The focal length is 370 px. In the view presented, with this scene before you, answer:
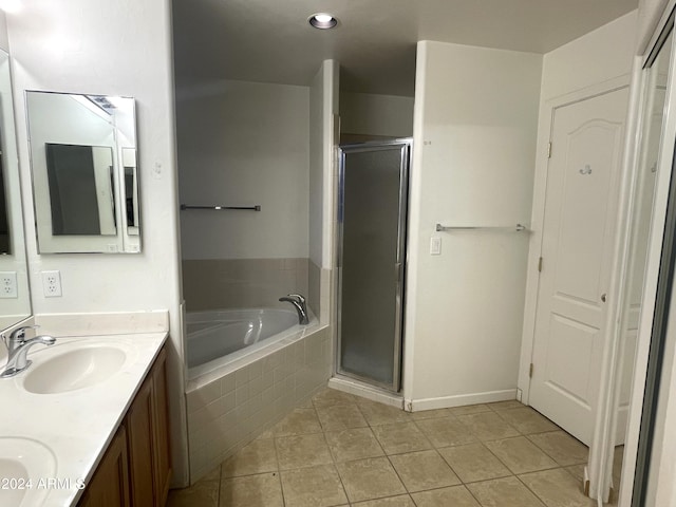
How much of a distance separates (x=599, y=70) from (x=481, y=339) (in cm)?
176

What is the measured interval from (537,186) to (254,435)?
2.40m

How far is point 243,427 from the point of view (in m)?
2.11

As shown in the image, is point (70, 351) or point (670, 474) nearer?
point (670, 474)

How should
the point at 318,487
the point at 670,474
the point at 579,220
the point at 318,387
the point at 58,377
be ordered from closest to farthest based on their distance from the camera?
the point at 670,474 → the point at 58,377 → the point at 318,487 → the point at 579,220 → the point at 318,387

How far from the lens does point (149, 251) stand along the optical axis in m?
1.69

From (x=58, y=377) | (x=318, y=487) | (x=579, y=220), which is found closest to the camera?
(x=58, y=377)

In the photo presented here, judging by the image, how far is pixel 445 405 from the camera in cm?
259

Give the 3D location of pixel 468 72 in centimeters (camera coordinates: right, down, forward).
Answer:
(82, -114, 233)

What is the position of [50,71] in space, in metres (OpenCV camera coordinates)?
(-1.18, -0.75, 1.52)

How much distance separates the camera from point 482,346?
2.59 metres

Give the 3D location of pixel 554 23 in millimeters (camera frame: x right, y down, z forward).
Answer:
(1170, -1244, 2002)

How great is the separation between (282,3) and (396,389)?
8.09ft

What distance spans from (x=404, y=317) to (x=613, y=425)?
1.26 metres

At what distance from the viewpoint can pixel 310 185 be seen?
3.27 metres

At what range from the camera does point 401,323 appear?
2.61 meters

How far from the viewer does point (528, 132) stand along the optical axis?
96.4 inches

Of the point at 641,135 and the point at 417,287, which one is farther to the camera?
the point at 417,287

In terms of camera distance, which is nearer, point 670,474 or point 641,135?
point 670,474

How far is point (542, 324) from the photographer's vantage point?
2488 mm

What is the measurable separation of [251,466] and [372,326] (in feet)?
4.03

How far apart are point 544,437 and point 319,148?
2464 mm

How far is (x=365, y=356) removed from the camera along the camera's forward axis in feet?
9.22
